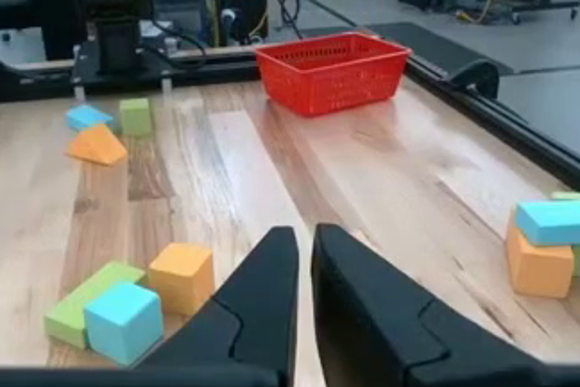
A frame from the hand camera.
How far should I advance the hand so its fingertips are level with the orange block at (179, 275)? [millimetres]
197
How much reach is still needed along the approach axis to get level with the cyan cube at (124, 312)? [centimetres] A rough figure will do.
17
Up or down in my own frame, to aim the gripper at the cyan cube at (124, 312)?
down
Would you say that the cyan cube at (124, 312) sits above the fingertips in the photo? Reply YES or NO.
NO
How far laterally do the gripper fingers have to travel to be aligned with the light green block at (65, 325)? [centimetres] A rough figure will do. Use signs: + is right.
-11
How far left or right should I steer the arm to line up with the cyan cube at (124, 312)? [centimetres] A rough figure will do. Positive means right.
-8
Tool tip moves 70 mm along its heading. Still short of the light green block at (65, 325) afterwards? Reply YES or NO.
YES
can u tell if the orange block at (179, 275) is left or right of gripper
left
